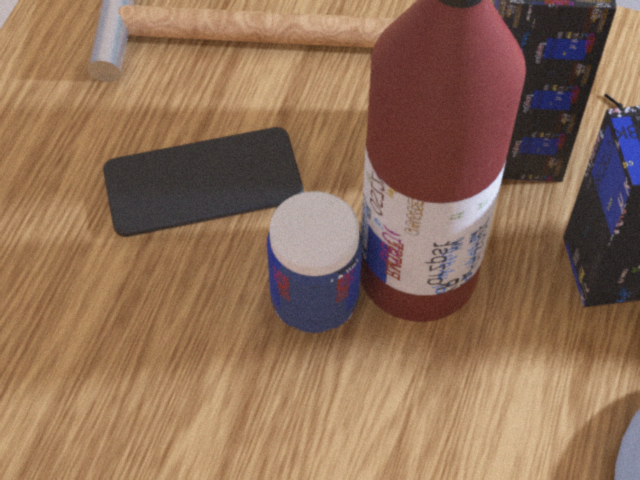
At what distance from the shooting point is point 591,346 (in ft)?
2.764

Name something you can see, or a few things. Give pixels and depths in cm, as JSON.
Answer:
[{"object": "phone", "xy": [201, 181], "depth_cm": 90.5}, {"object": "box", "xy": [553, 79], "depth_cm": 81.2}]

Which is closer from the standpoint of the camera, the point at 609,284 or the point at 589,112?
the point at 609,284

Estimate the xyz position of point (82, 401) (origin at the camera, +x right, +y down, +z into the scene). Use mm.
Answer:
(-164, 111, 820)

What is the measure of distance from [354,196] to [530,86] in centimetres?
16.5

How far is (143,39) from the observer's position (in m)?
0.990

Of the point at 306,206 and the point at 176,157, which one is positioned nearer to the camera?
the point at 306,206

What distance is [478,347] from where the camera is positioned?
33.14 inches

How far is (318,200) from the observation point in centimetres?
79.2

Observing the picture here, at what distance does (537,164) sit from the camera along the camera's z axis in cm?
89.7

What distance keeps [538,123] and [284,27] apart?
0.235 metres

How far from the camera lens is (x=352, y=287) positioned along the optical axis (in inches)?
31.96

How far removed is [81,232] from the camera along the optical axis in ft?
2.924

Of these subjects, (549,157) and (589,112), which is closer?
(549,157)

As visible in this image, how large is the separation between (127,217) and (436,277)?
243 mm

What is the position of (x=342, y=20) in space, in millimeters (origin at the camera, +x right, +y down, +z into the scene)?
(18, -179, 968)

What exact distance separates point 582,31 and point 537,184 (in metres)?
0.172

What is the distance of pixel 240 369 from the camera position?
0.832 meters
